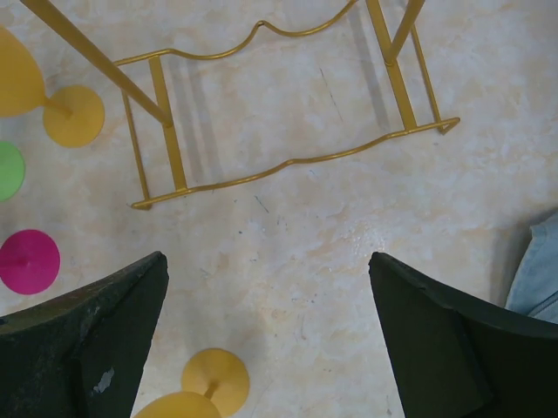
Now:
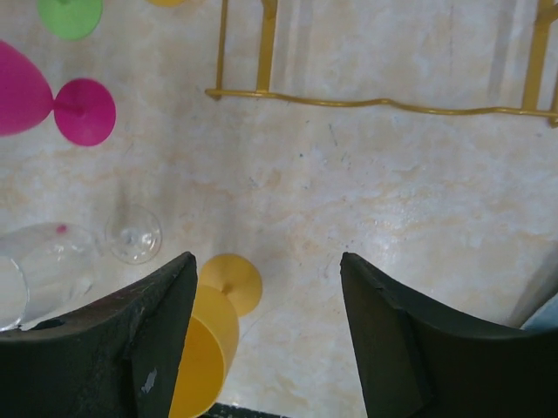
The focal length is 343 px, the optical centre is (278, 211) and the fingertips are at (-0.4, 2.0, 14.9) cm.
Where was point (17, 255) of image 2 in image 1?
out of view
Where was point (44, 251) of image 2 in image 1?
out of view
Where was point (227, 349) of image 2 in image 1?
out of view
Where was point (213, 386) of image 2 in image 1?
out of view
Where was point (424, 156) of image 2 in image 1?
[348, 195]
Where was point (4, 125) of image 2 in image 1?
out of view
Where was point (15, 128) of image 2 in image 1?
out of view
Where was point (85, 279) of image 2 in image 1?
out of view
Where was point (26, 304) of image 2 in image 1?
out of view
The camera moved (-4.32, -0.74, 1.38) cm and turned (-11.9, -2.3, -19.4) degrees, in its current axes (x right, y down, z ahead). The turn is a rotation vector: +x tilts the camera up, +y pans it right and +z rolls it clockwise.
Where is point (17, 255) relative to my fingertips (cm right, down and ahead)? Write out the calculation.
In image 1: out of view, so can't triangulate
Estimated depth ≈ 22.6 cm
Right of the camera ≈ -17.5 cm
Down from the camera ≈ 2.9 cm
Offset = (right, down, depth) - fingertips = (-17.5, 2.9, 22.6) - (-0.4, 2.0, 14.9) = (-17.1, 0.9, 7.7) cm
Is that point where the fingertips would close? no
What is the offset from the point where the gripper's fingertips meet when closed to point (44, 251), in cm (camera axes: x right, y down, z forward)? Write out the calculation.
In image 1: out of view, so can't triangulate
Estimated depth ≈ 26.1 cm
Right of the camera ≈ -18.1 cm
Down from the camera ≈ 3.0 cm
Offset = (right, down, depth) - fingertips = (-18.1, 3.0, 26.1) - (-0.4, 2.0, 14.9) = (-17.7, 1.0, 11.2) cm
Is that point where the fingertips would close? no
